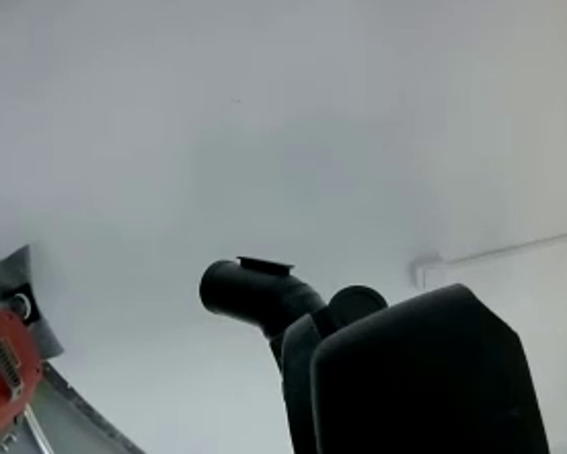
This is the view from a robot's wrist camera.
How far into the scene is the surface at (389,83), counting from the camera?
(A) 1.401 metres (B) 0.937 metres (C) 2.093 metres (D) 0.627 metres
D
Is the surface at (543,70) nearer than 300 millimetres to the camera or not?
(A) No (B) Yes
A
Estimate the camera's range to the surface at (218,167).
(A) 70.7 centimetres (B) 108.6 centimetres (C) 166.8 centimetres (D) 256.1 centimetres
A
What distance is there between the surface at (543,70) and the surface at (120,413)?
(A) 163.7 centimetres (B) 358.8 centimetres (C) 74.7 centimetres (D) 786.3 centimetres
A
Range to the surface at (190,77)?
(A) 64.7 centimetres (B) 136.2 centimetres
A
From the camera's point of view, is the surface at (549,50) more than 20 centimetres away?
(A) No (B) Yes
B
